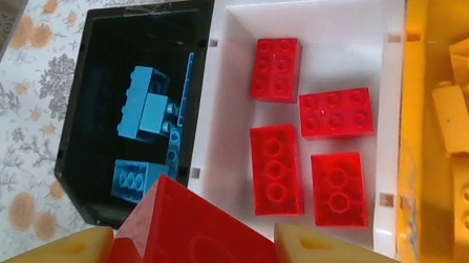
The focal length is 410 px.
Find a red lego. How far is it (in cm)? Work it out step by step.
Position in the image: (274, 146)
Edge pixels: (273, 126), (280, 214)
Size in the image = √((280 − 273)² + (214 − 126)²) = 88 px
Real size ≈ 6.2 cm
Distance = focal length × real size / size in the image = 410 × 6.2 / 88 = 28.9 cm
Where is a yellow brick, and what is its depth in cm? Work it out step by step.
Position in the image: (449, 101)
Edge pixels: (444, 83), (462, 153)
Size in the image = √((462 − 444)² + (153 − 83)²) = 72 px
Real size ≈ 4.3 cm
Distance = focal length × real size / size in the image = 410 × 4.3 / 72 = 24.5 cm
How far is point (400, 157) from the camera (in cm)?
21.1
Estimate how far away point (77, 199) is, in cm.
33.8
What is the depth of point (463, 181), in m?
0.240
